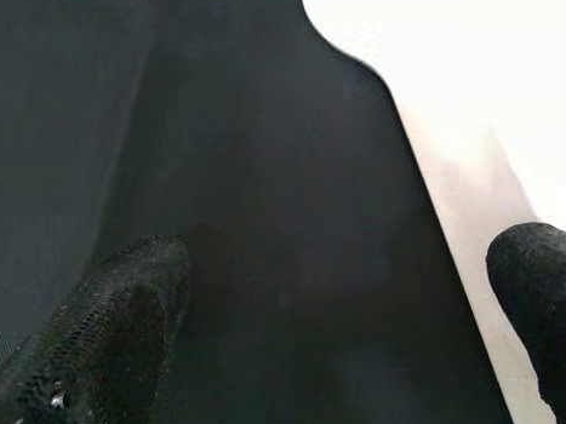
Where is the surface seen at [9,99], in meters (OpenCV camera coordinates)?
(-0.076, -0.031, 0.140)

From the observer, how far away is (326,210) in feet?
0.42

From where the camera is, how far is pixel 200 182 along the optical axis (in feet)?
0.43

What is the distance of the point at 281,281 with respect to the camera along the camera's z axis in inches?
5.16

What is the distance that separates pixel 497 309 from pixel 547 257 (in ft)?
0.09

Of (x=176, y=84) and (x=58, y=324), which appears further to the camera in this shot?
(x=176, y=84)

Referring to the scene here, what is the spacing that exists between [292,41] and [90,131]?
6.5cm

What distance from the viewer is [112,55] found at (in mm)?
151

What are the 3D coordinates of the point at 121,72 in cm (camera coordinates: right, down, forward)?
(-4.9, -4.2, 14.9)

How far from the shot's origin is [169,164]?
134mm

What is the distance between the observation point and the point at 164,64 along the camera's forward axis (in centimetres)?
15.2

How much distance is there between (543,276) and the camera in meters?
0.08

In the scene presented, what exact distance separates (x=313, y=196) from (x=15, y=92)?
8.9 cm

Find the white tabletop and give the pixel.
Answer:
[499,38]

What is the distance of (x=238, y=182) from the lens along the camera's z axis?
5.18 inches

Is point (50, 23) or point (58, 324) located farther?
point (50, 23)

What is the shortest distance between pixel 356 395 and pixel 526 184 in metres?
0.07
